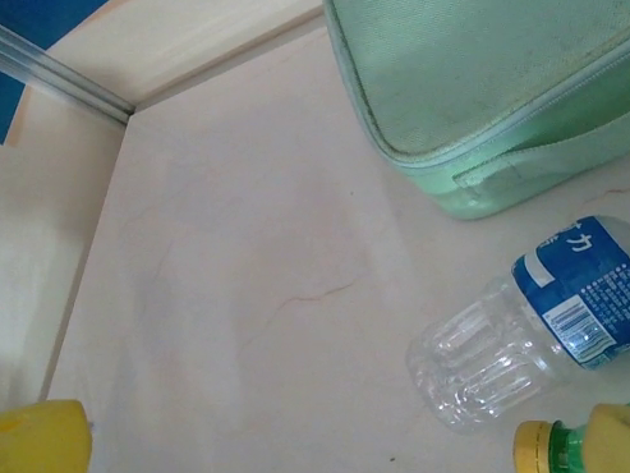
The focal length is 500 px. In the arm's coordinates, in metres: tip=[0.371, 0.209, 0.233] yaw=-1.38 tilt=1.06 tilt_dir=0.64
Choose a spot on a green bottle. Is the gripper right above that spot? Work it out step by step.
Green bottle: pixel (546, 449)
Where the gripper would land: (602, 462)
Error right in the image: about -0.012 m
Error up in the image: about 0.004 m
Image right, in the arm's axes = (cos(yaw), sin(yaw)) = (cos(-1.38), sin(-1.38)) = (0.190, -0.982)
Image up, in the arm's axes = (-sin(yaw), cos(yaw)) = (0.982, 0.190)
Move = error right * image right + error up * image up = -0.012 * (0.190, -0.982) + 0.004 * (0.982, 0.190) = (0.002, 0.013) m
New position = tip + move = (0.371, 0.209) + (0.002, 0.013) = (0.373, 0.222) m
Distance to move = sqrt(0.002^2 + 0.013^2) = 0.013 m
Lined up (within 0.02 m)? 0.013 < 0.02, so yes
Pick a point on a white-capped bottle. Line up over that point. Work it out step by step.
White-capped bottle: pixel (597, 289)
Where the gripper would land: (602, 462)
Error right in the image: about 0.024 m
Error up in the image: about 0.068 m
Image right, in the arm's axes = (cos(yaw), sin(yaw)) = (cos(-1.38), sin(-1.38)) = (0.190, -0.982)
Image up, in the arm's axes = (-sin(yaw), cos(yaw)) = (0.982, 0.190)
Move = error right * image right + error up * image up = 0.024 * (0.190, -0.982) + 0.068 * (0.982, 0.190) = (0.071, -0.011) m
New position = tip + move = (0.371, 0.209) + (0.071, -0.011) = (0.442, 0.198) m
Distance to move = sqrt(0.071^2 + (-0.011)^2) = 0.072 m
Lined up before moving (within 0.02 m)? 0.072 >= 0.02, so no
